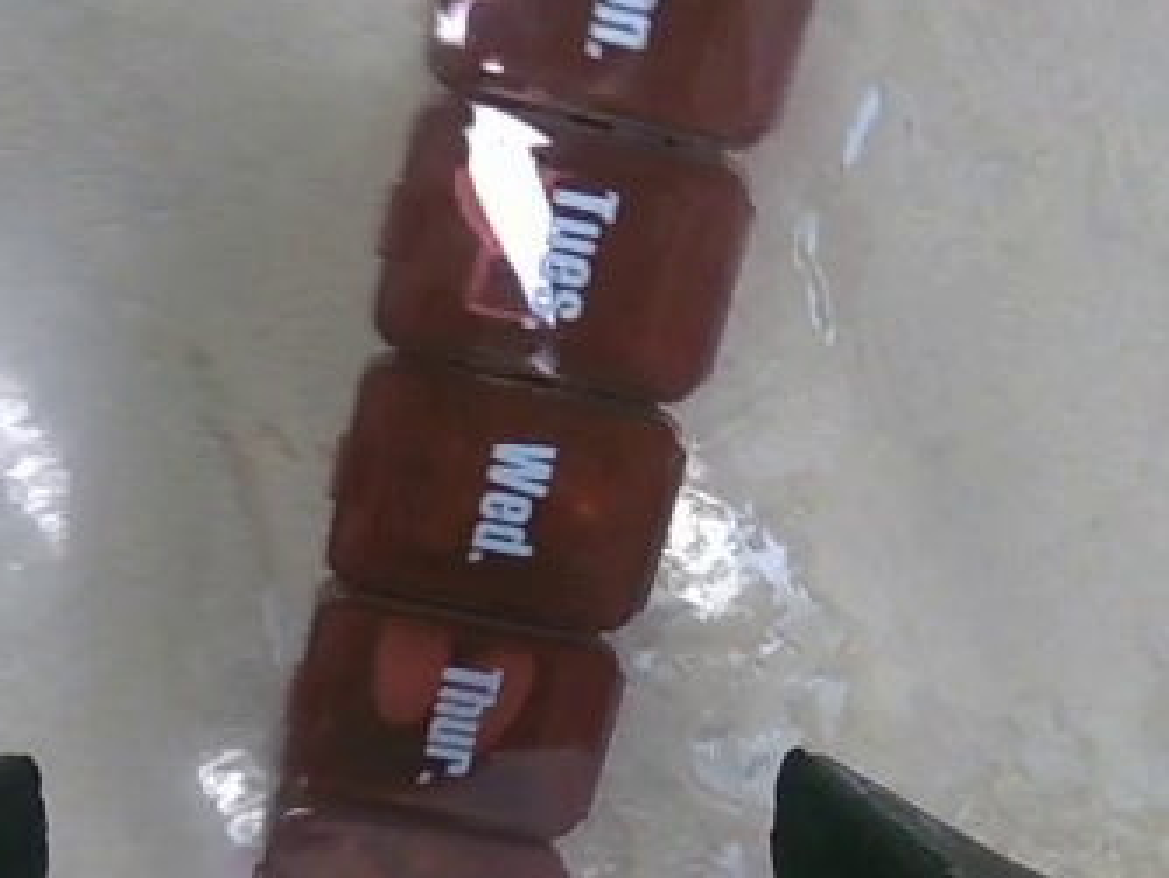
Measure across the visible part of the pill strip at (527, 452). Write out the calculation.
Actual span ≈ 3.9 cm
Opposite edges: (359, 409), (678, 492)
Apparent span = √((678 − 359)² + (492 − 409)²) = 330 px
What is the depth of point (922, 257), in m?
0.18
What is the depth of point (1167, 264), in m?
0.18
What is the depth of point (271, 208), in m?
0.17
